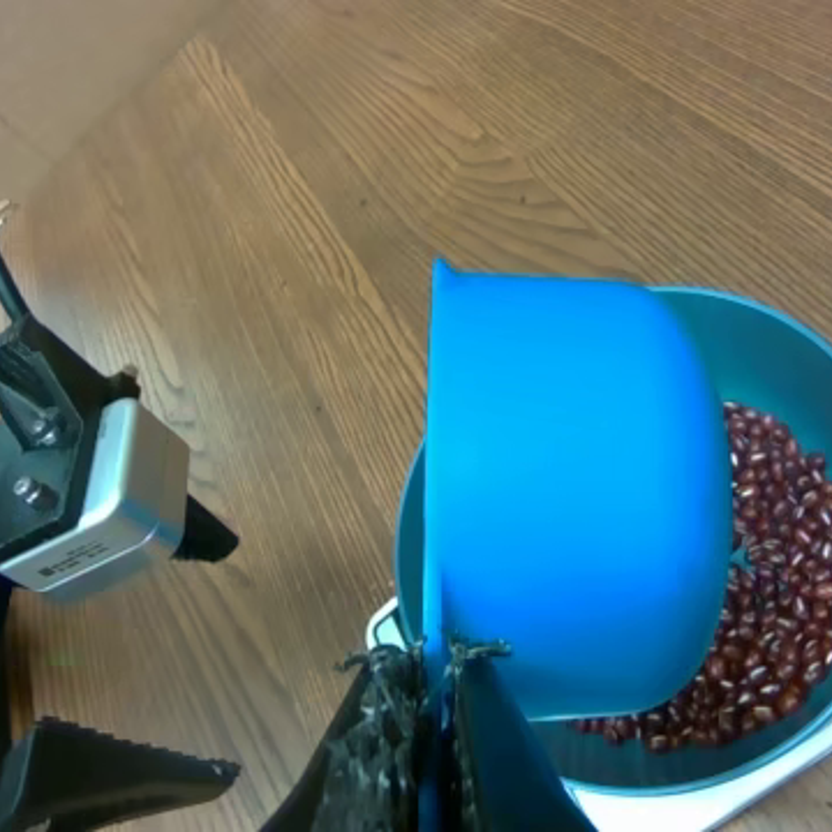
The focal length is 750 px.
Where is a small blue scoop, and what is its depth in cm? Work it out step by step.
Pixel: (576, 440)
Opposite edges: (425, 488), (728, 494)
Size in the image = √((728 − 425)² + (494 − 488)²) = 303 px
Actual size ≈ 4.6 cm
Distance = focal length × actual size ÷ size in the image = 750 × 4.6 ÷ 303 = 11.4 cm
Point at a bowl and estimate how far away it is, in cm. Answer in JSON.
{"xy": [782, 370], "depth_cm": 25.8}
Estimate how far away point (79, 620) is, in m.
0.504
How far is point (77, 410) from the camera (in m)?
0.191
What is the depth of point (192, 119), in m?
0.746
